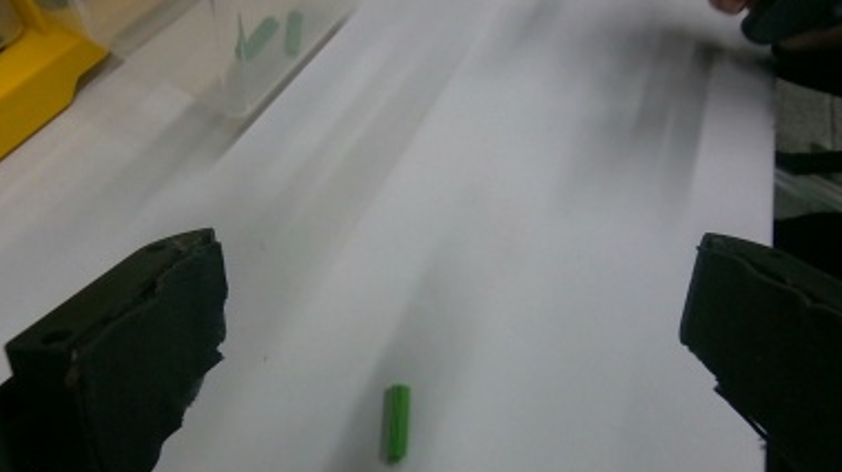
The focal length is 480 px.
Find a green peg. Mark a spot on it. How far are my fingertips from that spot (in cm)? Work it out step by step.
Where the fingertips would meet: pixel (448, 265), depth ≈ 11.4 cm
Green peg: pixel (397, 422), depth ≈ 16.8 cm
Forward = object depth − fingertip depth = 16.8 − 11.4 = 5.4 cm
Right of the fingertips ≈ -1.3 cm
Down from the fingertips ≈ 5.9 cm
Distance = √(forward² + right² + down²) = √(5.4² + (-1.3)² + 5.9²) = 8.1 cm
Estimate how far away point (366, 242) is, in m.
0.203
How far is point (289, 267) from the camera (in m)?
0.191
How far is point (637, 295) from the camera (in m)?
0.218
